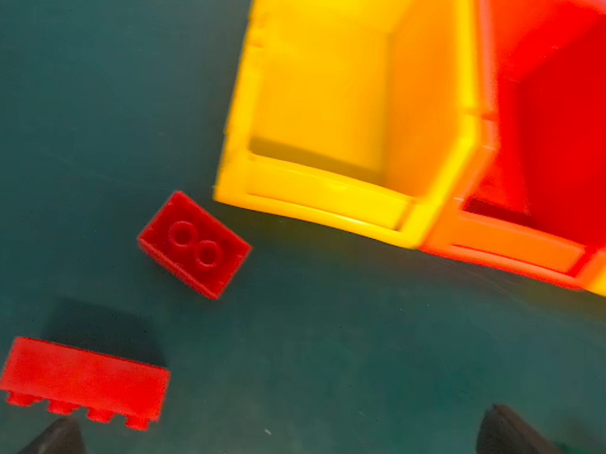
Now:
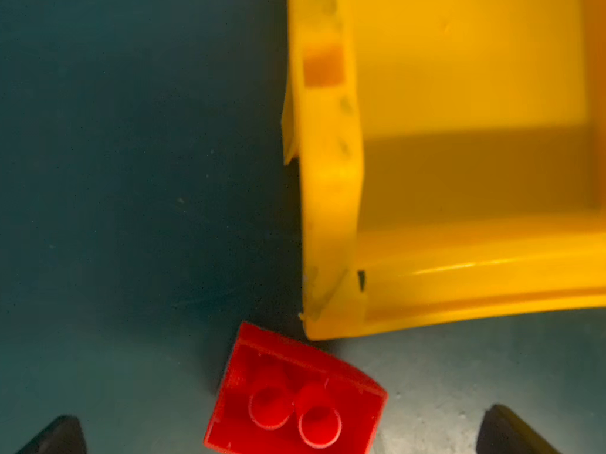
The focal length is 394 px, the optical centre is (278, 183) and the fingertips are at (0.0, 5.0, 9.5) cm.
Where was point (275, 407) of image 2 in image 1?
[184, 238]
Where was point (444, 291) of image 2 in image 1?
[287, 192]
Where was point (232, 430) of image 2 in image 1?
[158, 238]
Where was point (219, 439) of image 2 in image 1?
[149, 239]
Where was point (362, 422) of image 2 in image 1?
[231, 259]
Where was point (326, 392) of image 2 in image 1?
[214, 239]
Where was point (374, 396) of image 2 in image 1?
[242, 247]
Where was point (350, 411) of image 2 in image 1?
[225, 253]
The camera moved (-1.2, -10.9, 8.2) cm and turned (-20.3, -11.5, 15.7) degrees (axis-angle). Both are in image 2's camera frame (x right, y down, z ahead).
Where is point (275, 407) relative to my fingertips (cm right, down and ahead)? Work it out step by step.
In image 1: (184, 238)
Lens distortion: small
Without the rotation = (184, 238) rotated by (20.3, 11.5, -15.7) degrees = (263, 111)
Disparity in y = 111 − 407 = -296 px
Pixels from centre = 111 − 183 = -72 px
Depth = (focal length × move down − pixels from centre × move ahead) ÷ disparity = (394 × (-10.9) − (-72) × 8.2) ÷ (-296) = (-4294.6 − (-590.4)) ÷ (-296) = -3704.2 ÷ (-296) = 12.5 cm
Right of the camera ≈ -0.1 cm
Down from the camera ≈ 6.7 cm
From the fingertips = (right, down, depth) − fingertips = (-0.1, 6.7, 12.5) − (0.0, 5.0, 9.5) = (-0.1, 1.7, 3.0) cm
Would closing now pinch that exact spot? no
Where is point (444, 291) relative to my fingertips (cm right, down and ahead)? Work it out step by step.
In image 1: (287, 192)
Lens distortion: small
Without the rotation = (287, 192) rotated by (20.3, 11.5, -15.7) degrees = (352, 32)
Disparity in y = 32 − 291 = -259 px
Pixels from centre = 32 − 183 = -151 px
Depth = (focal length × move down − pixels from centre × move ahead) ÷ disparity = (394 × (-10.9) − (-151) × 8.2) ÷ (-259) = (-4294.6 − (-1238.2)) ÷ (-259) = -3056.4 ÷ (-259) = 11.8 cm
Right of the camera ≈ 5.0 cm
Down from the camera ≈ 3.0 cm
From the fingertips = (right, down, depth) − fingertips = (5.0, 3.0, 11.8) − (0.0, 5.0, 9.5) = (5.0, -2.0, 2.3) cm
Would closing now pinch that exact spot? no
